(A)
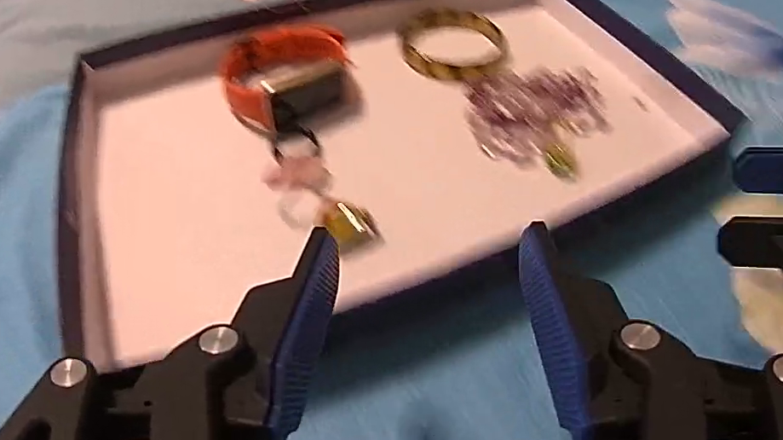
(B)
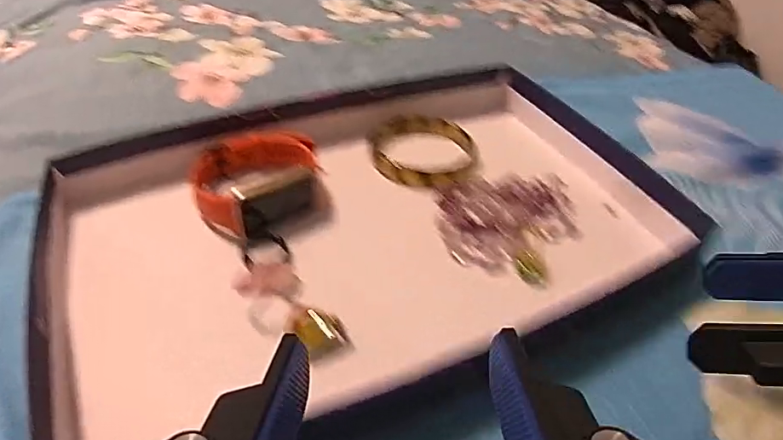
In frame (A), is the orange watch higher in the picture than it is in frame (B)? yes
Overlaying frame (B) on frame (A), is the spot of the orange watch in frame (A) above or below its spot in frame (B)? above
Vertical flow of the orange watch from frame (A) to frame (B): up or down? down
